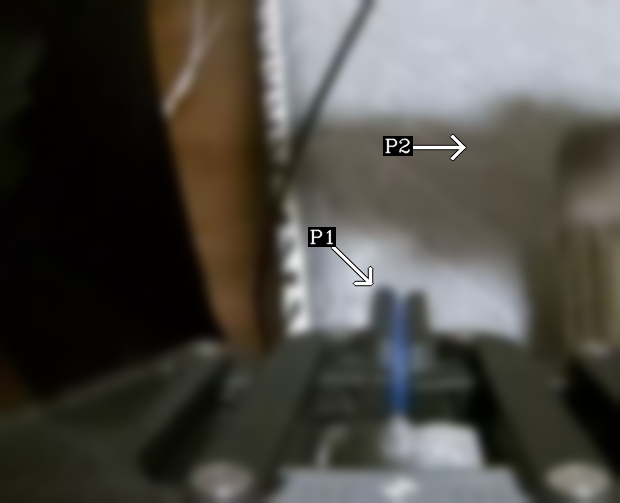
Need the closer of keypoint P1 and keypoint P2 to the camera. keypoint P1
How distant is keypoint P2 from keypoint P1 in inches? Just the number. 4.1
